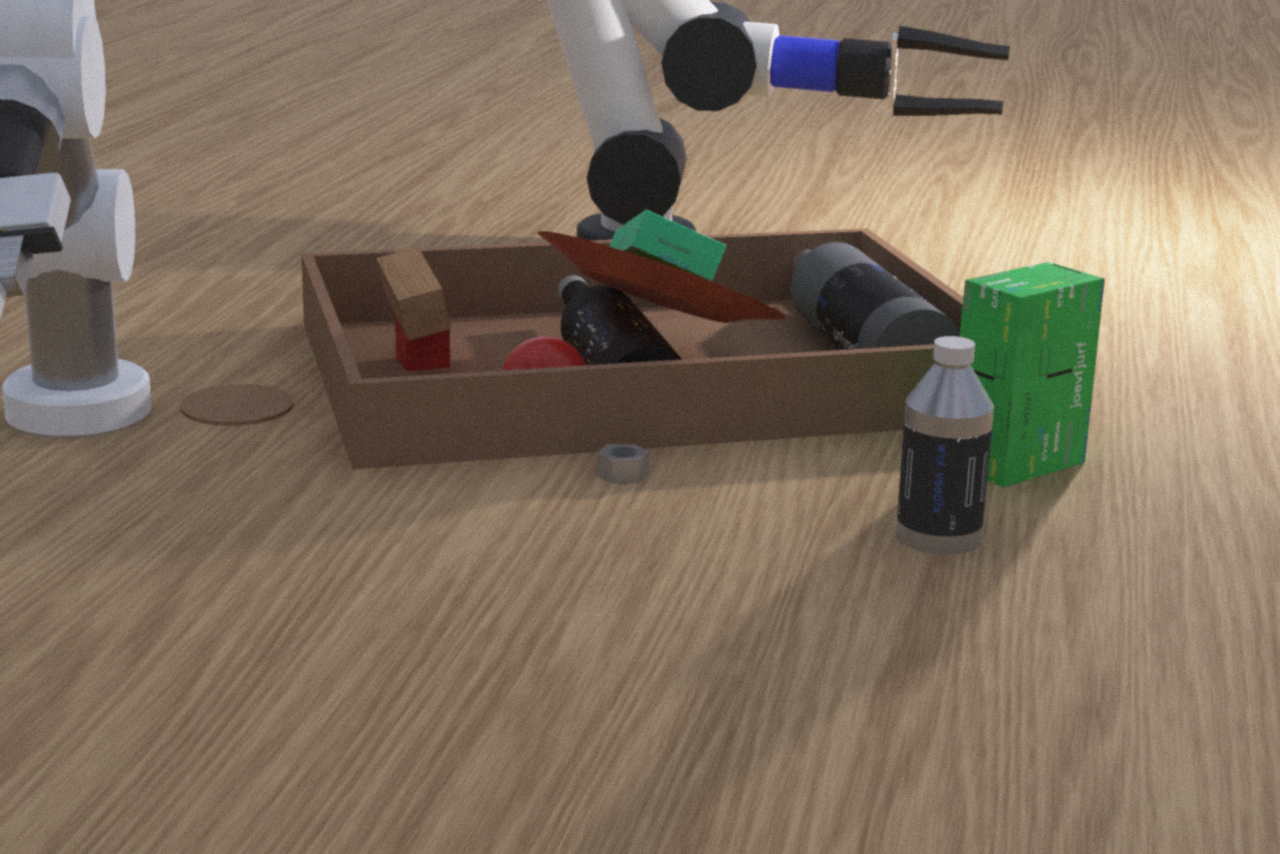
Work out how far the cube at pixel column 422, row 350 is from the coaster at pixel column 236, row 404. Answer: roughly 0.6 ft
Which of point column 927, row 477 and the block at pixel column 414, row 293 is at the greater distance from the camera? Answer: It would be the block at pixel column 414, row 293.
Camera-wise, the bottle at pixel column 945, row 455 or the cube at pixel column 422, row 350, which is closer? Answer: the bottle
